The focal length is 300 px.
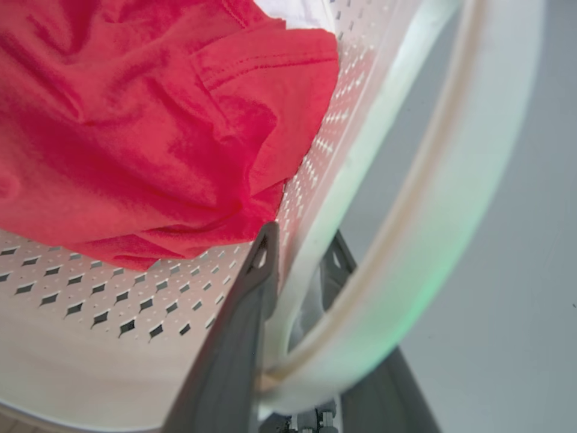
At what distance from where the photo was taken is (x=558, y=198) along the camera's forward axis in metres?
0.359

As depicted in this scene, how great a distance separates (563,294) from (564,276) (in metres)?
0.026

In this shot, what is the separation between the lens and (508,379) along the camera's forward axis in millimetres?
401

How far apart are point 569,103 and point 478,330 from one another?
0.305 metres

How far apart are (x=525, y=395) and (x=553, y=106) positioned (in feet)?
1.286

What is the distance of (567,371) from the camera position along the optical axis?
396 millimetres

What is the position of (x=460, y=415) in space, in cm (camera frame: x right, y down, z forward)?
(24.3, 28.2, 41.1)

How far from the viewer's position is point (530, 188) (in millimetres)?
358

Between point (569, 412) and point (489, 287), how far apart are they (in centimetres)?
24.4

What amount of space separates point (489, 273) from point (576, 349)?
0.580ft

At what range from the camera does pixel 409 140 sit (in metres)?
0.337

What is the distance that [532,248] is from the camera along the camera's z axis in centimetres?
37.2

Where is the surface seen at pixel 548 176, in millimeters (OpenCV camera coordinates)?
(322, -50, 354)

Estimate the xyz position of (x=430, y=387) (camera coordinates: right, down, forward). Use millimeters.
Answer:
(195, 236, 404)

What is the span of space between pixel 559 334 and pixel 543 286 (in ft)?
0.251

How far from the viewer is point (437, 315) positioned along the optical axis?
38.9 cm

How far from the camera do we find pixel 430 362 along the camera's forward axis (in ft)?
1.311

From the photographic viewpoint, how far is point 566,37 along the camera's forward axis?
0.322 m
